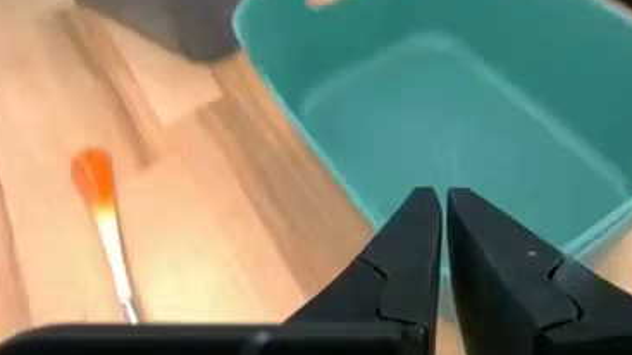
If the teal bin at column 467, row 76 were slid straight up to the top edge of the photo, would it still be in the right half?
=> Yes.
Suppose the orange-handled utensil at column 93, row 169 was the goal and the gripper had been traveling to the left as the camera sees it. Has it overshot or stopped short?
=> Stopped short.
